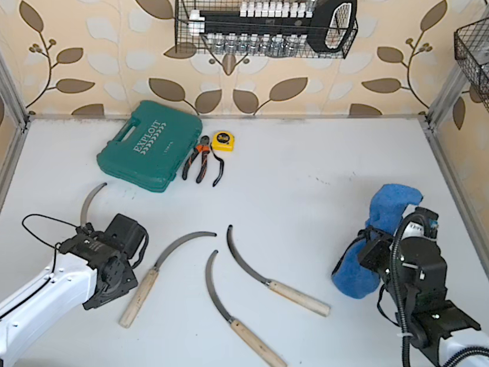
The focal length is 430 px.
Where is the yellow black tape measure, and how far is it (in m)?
(223, 141), 1.155 m
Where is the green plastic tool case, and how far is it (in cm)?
(154, 148), 109.3 cm
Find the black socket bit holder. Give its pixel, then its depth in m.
(325, 23), 0.850 m
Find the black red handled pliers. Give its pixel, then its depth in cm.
(203, 148), 114.4 cm
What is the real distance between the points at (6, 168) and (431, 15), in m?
1.14
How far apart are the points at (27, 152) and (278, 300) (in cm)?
75.4
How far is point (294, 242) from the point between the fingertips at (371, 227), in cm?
17.3
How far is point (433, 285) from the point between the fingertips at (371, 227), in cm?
22.8
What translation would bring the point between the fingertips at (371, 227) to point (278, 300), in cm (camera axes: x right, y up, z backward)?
-18.0, -15.5, -3.1
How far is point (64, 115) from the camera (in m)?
1.26
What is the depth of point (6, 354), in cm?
44.8
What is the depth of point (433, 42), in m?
1.07
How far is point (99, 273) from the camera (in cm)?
60.0
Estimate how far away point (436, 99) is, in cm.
119.9
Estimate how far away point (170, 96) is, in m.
1.21
